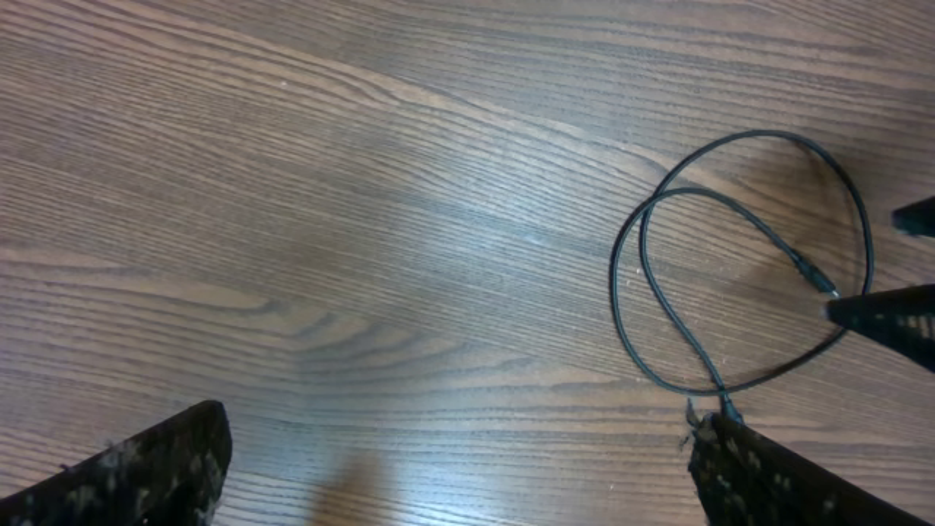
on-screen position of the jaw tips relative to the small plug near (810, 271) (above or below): Below
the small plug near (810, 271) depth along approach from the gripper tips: 24.6 cm
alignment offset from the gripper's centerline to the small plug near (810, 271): Right: 25.7 cm, then down: 8.9 cm
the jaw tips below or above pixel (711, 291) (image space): Below
